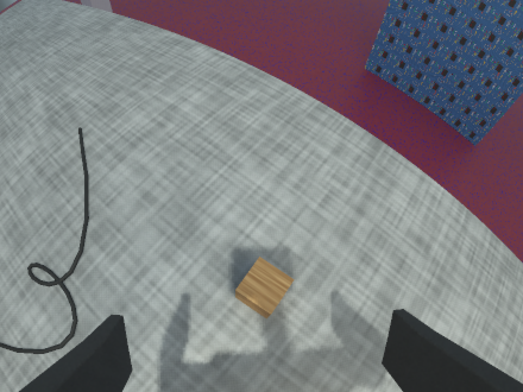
Aiming the tool tip at the point at (372, 178) without moving forward requires 0.12m to the right and 0.06m up.
From the hand's current position, the point at (385, 266) is to the right.
Along the camera's viewing axis, the block is 0.19m out.
